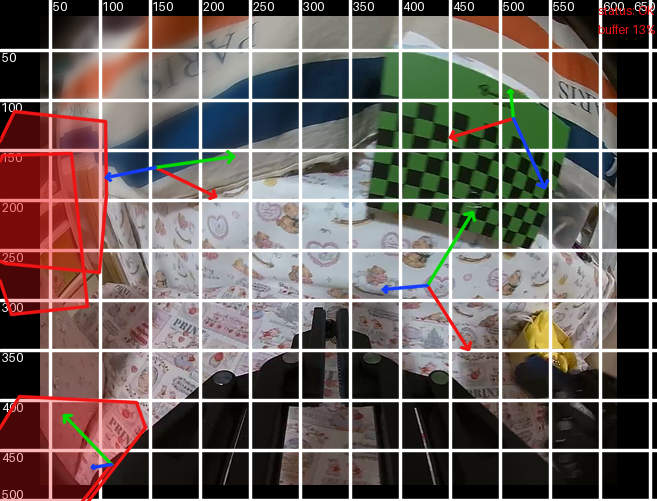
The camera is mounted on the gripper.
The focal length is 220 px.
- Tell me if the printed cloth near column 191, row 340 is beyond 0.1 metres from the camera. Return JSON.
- {"value": true}
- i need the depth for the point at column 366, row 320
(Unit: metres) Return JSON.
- {"value_m": 0.250}
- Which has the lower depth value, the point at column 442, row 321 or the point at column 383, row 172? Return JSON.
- {"value": "point at column 383, row 172"}
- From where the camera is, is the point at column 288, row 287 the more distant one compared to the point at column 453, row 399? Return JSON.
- {"value": true}
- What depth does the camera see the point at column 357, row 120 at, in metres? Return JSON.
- {"value_m": 0.207}
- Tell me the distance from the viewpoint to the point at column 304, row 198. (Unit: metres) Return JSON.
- {"value_m": 0.208}
